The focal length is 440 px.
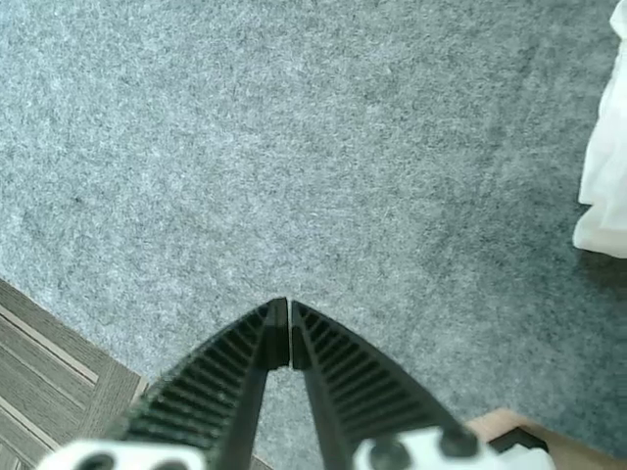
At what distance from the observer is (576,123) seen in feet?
0.63

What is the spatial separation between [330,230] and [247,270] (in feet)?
0.17

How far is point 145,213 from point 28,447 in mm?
1289

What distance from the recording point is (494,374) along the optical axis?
200mm

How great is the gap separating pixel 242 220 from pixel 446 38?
139 millimetres

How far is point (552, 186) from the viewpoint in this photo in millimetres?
196

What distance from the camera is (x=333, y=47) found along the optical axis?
230 mm

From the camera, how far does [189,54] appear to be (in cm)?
25.9

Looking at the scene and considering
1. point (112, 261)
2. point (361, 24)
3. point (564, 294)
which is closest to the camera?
point (564, 294)

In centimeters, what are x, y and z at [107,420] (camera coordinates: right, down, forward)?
(-51.5, 46.3, 111.6)

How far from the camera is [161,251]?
0.27m

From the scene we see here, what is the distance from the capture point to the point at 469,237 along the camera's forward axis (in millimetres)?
207

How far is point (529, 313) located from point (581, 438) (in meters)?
0.06

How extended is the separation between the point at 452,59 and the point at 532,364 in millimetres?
145

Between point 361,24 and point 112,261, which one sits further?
point 112,261

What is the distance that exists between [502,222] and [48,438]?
1365 mm

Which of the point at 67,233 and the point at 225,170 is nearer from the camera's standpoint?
the point at 225,170

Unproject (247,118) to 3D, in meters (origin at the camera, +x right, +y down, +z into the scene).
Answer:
(-0.036, -0.066, 0.247)

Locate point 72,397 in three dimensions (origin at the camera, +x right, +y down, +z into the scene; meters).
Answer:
(-0.622, 0.417, 1.149)

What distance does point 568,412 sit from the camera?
0.627 feet

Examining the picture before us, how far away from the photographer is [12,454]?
1.22 m

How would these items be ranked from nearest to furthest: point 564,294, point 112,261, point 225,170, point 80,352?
point 564,294, point 225,170, point 112,261, point 80,352

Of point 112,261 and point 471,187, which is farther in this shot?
point 112,261
